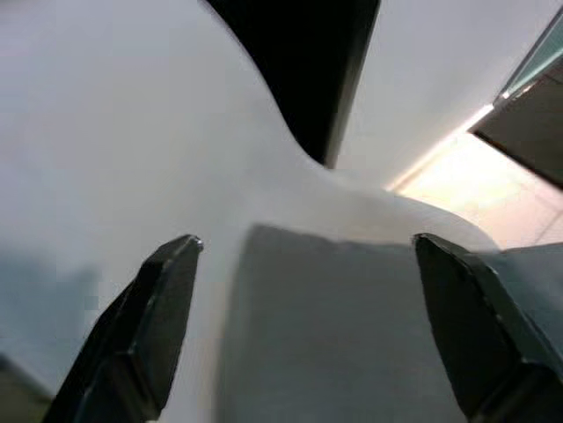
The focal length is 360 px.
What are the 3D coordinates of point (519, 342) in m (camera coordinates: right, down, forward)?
(0.045, 0.025, 0.068)

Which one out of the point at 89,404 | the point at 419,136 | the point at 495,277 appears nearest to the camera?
the point at 89,404

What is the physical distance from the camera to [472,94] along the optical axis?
77.6 centimetres

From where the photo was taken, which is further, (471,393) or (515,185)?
(515,185)

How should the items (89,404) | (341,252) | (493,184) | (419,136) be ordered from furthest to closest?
(493,184), (419,136), (341,252), (89,404)

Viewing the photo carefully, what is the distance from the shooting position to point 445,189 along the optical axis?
40.45 inches

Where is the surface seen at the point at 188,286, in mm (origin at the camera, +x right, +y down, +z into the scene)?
(-26, 21, 100)

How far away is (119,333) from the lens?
70mm

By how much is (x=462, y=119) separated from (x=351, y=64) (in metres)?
0.561

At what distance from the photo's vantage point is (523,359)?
0.214 ft

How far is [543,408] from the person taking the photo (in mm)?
68

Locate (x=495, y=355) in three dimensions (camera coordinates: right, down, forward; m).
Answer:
(0.043, 0.029, 0.072)

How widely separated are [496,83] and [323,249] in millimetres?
677

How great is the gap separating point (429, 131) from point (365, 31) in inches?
18.15

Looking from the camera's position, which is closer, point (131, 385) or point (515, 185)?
point (131, 385)

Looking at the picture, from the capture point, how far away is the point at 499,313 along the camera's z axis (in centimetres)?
7.4

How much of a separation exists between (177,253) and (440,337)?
72mm

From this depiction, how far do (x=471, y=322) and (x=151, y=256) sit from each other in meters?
0.078

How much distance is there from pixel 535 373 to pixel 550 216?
1165mm

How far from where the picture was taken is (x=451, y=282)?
90 mm

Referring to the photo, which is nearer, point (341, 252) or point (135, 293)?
point (135, 293)

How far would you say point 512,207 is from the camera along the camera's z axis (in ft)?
3.293

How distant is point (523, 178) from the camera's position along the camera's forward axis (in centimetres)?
106.4
